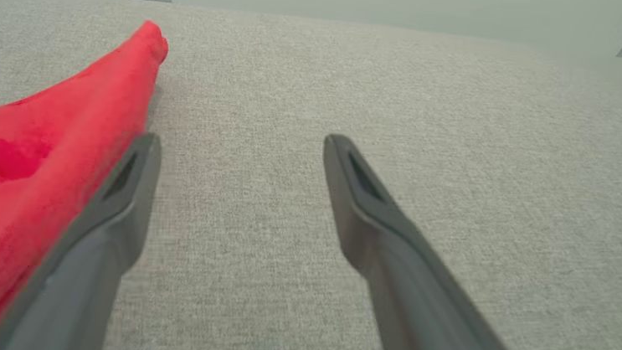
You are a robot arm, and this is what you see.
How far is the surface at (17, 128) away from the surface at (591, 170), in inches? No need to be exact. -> Around 13in, point to point.
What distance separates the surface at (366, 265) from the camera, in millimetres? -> 84mm or so.
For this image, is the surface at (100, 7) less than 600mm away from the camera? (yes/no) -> yes
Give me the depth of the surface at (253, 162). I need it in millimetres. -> Looks like 211mm.
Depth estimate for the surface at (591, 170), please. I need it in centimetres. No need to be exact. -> I'd estimate 29cm.
